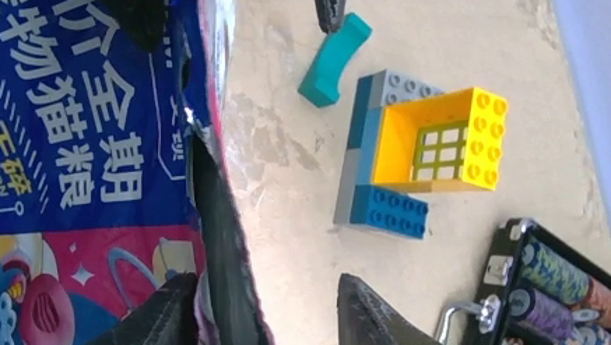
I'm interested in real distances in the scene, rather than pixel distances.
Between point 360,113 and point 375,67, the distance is 53 mm.
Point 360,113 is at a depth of 517 mm.
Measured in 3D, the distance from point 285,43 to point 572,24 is 385 mm.
